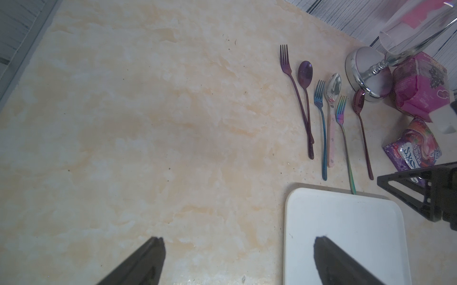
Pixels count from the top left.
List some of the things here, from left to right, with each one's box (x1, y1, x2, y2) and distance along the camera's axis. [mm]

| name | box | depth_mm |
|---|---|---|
| metallic fork | [280, 45, 314, 160] | 342 |
| white rectangular tray | [283, 188, 412, 285] | 329 |
| metallic spoon | [298, 61, 314, 144] | 342 |
| metallic fork | [314, 80, 327, 181] | 354 |
| metallic spoon | [325, 73, 341, 167] | 360 |
| metallic fork | [336, 96, 356, 195] | 373 |
| metallic spoon | [352, 89, 374, 180] | 388 |
| purple snack bag | [383, 117, 442, 186] | 389 |

